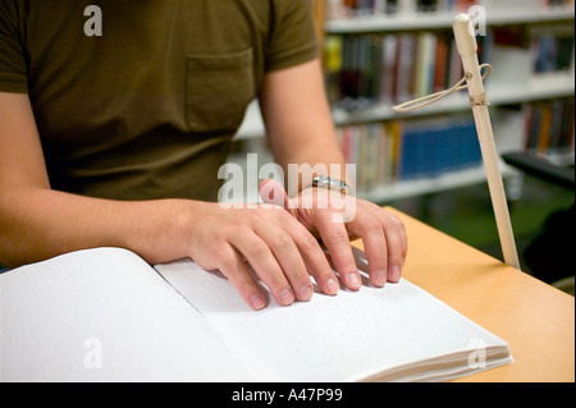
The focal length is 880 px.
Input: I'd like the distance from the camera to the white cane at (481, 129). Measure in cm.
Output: 112.9 cm.
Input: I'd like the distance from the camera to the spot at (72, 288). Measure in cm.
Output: 108.5 cm.
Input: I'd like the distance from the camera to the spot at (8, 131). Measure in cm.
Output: 137.1 cm.
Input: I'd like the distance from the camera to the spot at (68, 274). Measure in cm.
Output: 111.4 cm.
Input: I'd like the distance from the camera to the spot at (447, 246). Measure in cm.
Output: 127.2 cm.
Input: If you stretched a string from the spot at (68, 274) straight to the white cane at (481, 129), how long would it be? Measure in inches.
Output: 22.1 in.
